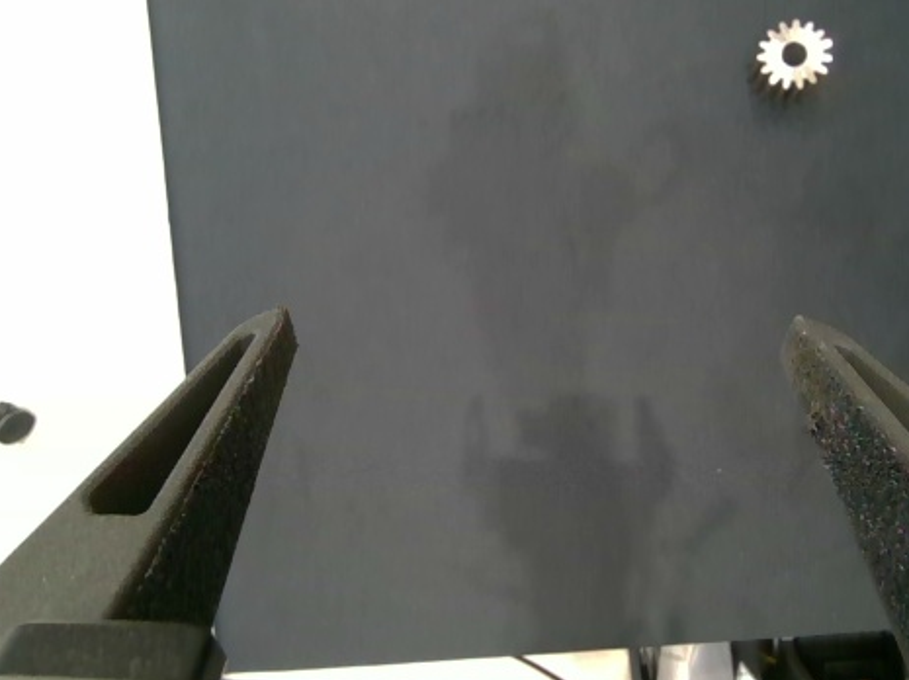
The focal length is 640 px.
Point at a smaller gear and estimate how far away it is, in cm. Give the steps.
Position in the image: (792, 59)
Edges: (757, 55), (831, 55)
Span in pixels = 831 - 757 = 74 px
True span ≈ 4.3 cm
Distance = focal length * true span / span in pixels = 640 * 4.3 / 74 = 37.2 cm
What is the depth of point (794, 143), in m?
0.40
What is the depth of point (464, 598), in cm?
42.3
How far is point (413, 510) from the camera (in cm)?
43.0
